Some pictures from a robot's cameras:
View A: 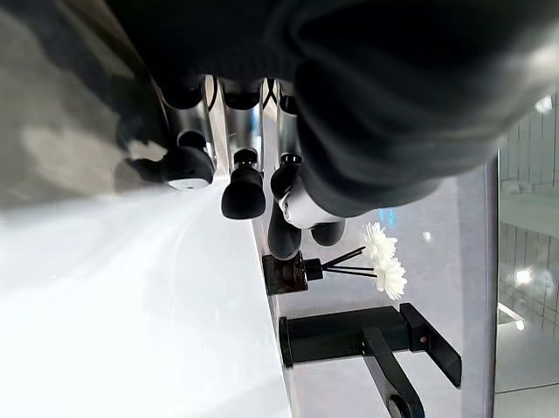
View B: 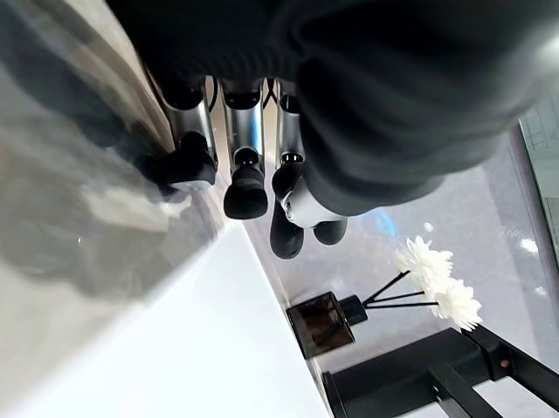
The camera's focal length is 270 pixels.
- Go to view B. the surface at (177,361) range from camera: 8.7 cm.
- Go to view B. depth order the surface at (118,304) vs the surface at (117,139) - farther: The surface at (117,139).
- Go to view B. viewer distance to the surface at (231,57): 6.7 cm.
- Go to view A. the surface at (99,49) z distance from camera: 6.4 cm.
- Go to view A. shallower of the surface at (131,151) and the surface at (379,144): The surface at (379,144).
